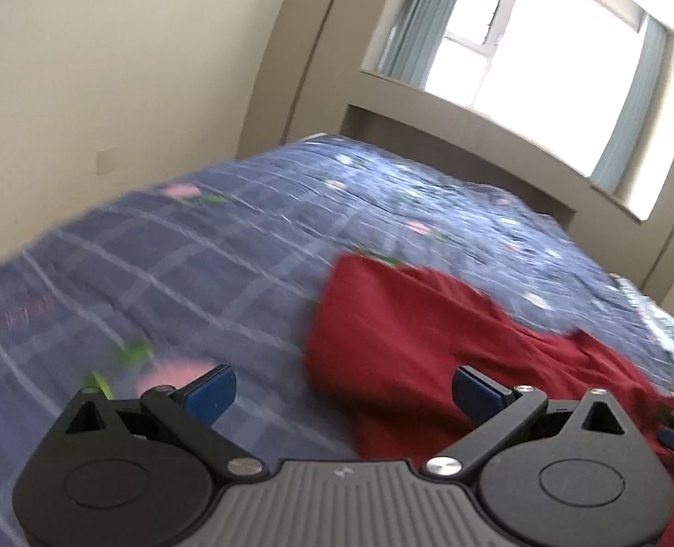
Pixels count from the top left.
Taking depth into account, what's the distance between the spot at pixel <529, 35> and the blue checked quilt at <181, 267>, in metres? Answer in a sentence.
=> The spot at pixel <529, 35> and the blue checked quilt at <181, 267> sit about 2.64 m from each other.
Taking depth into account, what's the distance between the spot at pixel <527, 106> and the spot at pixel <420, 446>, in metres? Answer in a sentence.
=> The spot at pixel <527, 106> and the spot at pixel <420, 446> sit about 2.45 m from each other.
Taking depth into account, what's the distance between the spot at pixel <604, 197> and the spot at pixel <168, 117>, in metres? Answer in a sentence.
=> The spot at pixel <604, 197> and the spot at pixel <168, 117> sit about 2.23 m from each other.
